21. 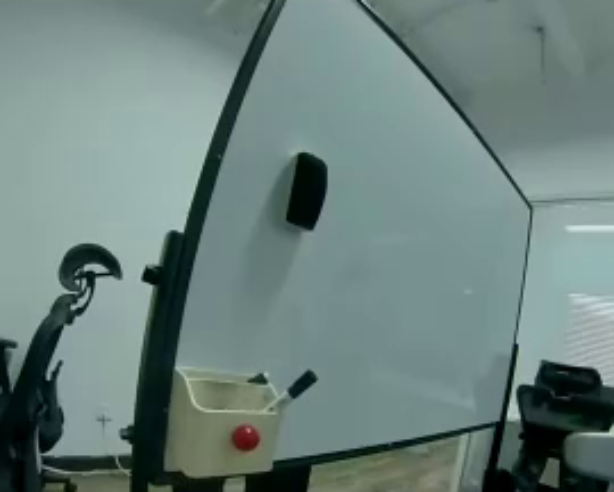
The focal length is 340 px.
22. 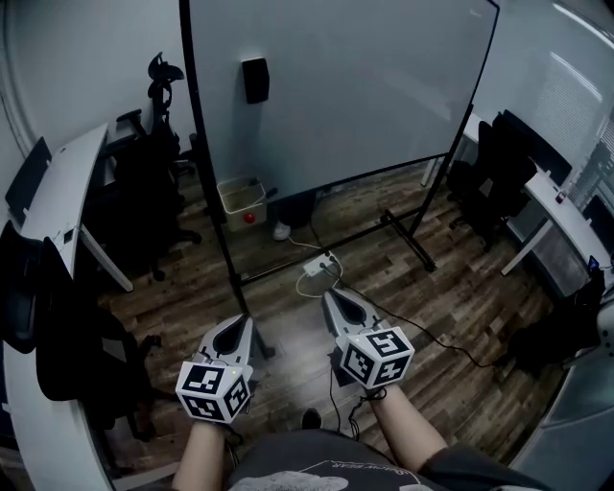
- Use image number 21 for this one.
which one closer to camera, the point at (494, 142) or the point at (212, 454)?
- the point at (212, 454)
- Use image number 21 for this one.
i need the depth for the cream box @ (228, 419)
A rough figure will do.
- 0.4 m
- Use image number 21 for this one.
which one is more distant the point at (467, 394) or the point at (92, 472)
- the point at (92, 472)
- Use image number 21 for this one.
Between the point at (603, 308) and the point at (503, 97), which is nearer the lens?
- the point at (603, 308)
